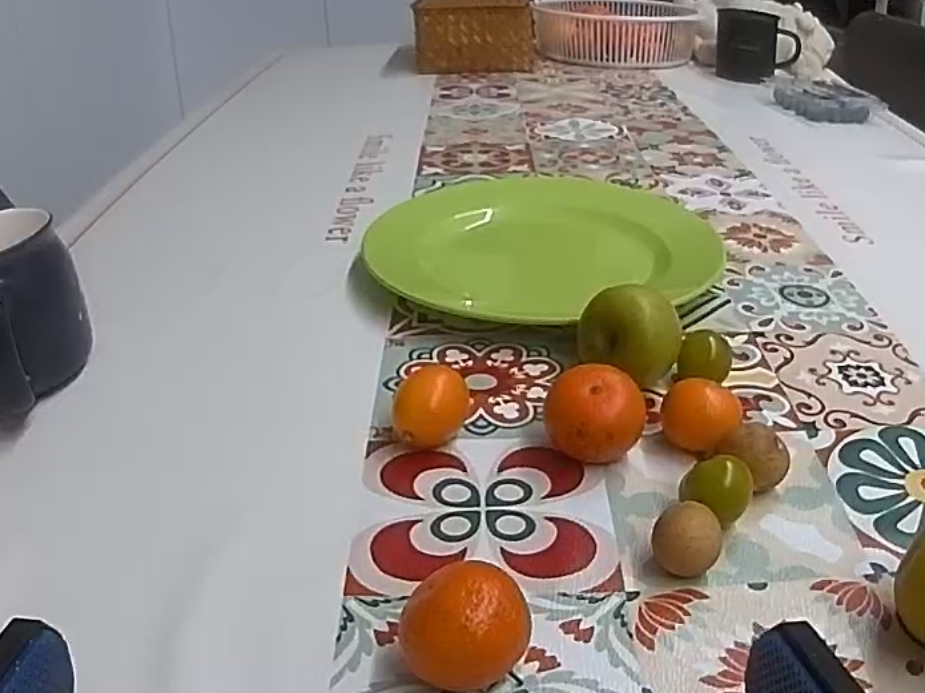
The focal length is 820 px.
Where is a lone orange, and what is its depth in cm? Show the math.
Position in the image: (462, 625)
Edge pixels: (438, 690), (493, 565)
Size in pixels = √((493 - 438)² + (690 - 565)²) = 137 px
Real size ≈ 4.1 cm
Depth = focal length × real size / size in pixels = 820 × 4.1 / 137 = 24.5 cm
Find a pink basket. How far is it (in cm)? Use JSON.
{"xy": [615, 27], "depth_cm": 99.0}
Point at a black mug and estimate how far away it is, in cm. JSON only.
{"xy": [752, 43], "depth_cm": 93.9}
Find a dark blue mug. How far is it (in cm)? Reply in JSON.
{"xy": [3, 326], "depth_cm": 35.0}
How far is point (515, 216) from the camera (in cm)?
54.8
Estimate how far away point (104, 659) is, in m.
0.26
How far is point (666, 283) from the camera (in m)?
0.44
